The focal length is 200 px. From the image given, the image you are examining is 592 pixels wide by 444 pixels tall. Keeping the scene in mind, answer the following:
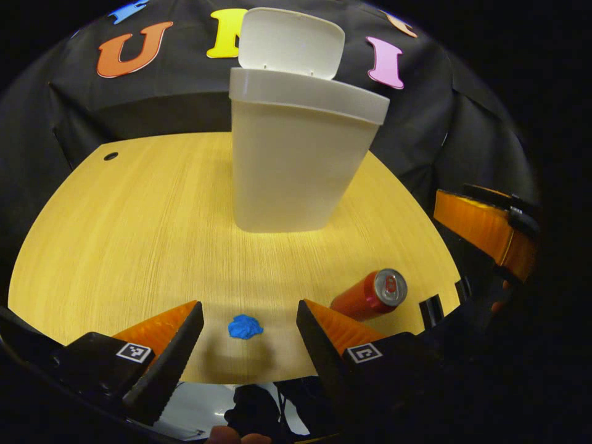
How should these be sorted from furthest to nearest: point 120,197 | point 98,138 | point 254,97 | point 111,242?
point 98,138 → point 120,197 → point 111,242 → point 254,97

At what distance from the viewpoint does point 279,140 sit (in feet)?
0.568

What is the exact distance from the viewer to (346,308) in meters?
0.191

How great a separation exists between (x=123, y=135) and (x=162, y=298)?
2.014ft

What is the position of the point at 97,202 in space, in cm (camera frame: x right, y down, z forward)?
(-36.9, -4.7, 23.2)

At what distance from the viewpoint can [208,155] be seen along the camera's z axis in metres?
0.414

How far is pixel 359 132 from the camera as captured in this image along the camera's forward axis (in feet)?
0.593

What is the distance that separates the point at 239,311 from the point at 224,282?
45 mm

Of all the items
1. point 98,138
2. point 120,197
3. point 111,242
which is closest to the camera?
point 111,242

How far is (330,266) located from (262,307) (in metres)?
0.117

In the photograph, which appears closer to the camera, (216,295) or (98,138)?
(216,295)

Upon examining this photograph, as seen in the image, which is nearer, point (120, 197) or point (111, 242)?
point (111, 242)

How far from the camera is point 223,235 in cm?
27.1

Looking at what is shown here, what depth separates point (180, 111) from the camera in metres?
0.420

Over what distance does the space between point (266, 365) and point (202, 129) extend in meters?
0.656

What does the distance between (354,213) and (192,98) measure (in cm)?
53.9

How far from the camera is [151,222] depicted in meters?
0.252

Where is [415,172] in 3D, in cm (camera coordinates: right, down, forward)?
(54.0, -24.1, 73.2)

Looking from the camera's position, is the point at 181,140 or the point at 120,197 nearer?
the point at 120,197

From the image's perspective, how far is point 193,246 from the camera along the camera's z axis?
246 millimetres

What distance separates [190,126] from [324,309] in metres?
0.626

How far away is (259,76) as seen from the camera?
115 mm

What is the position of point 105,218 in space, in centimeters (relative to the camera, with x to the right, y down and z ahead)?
(-31.7, -0.9, 21.9)
